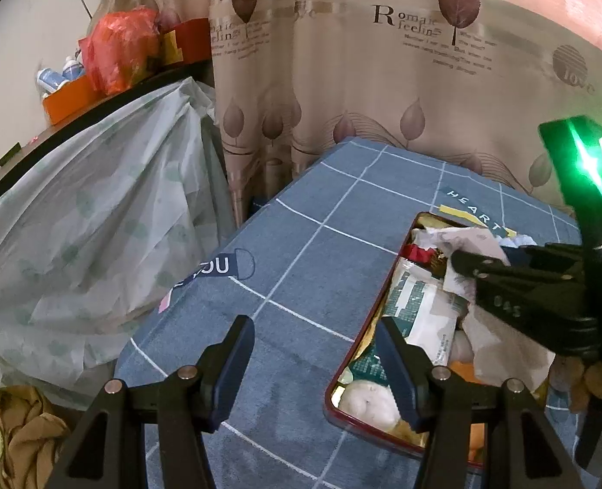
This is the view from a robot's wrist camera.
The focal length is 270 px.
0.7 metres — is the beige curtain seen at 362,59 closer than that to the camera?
yes
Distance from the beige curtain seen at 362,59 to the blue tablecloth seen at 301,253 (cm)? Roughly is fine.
Around 41 centimetres, point to point.
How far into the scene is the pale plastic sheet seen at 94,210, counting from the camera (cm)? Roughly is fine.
Depth: 45 centimetres.
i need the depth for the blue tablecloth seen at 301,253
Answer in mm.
308 millimetres, roughly.
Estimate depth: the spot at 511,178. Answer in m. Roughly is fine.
Around 0.40 metres.
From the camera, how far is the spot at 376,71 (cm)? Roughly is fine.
Around 42 centimetres.
